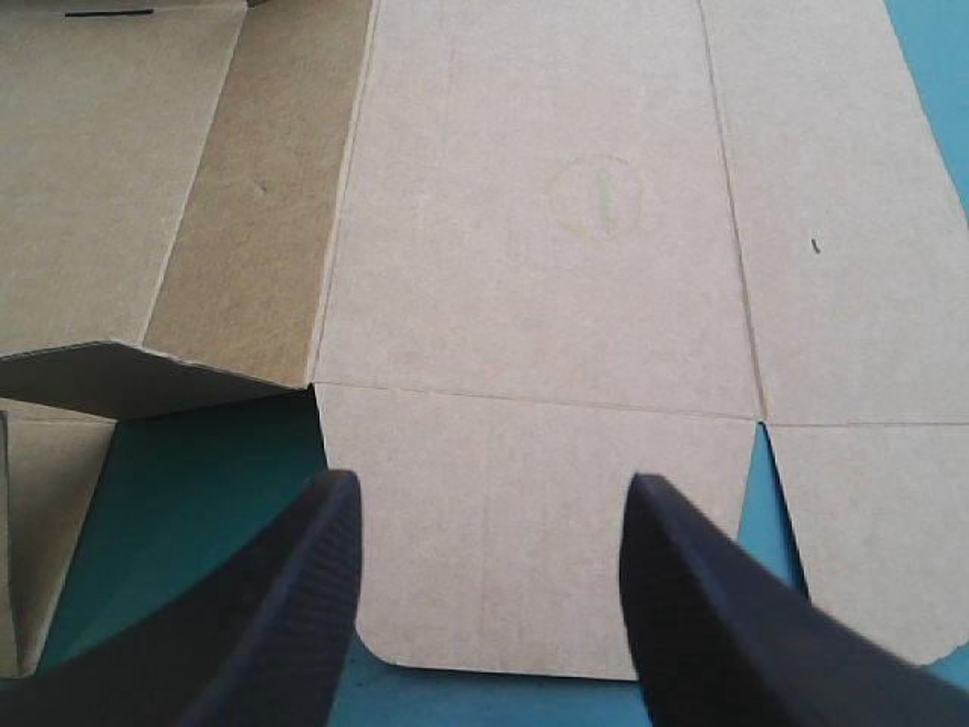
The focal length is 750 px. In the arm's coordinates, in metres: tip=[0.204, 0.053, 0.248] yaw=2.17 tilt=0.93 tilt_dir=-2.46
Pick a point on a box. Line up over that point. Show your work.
Box: at (530, 227)
Going straight down, the gripper lands at: (530, 669)
Gap right in the image ≈ 0.004 m
Gap up in the image ≈ 0.186 m
Image right, in the arm's axes = (cos(yaw), sin(yaw)) = (cos(2.17), sin(2.17)) = (-0.564, 0.826)
Image up, in the arm's axes = (-sin(yaw), cos(yaw)) = (-0.826, -0.564)
Move = gap right × image right + gap up × image up = 0.004 × (-0.564, 0.826) + 0.186 × (-0.826, -0.564) = (-0.156, -0.102) m
Target = tip + move = (0.204, 0.053) + (-0.156, -0.102) = (0.048, -0.049) m
Length of the move = √((-0.156)² + (-0.102)²) = 0.186 m
Lined up already (within 0.02 m)? 0.186 ≥ 0.02, so no
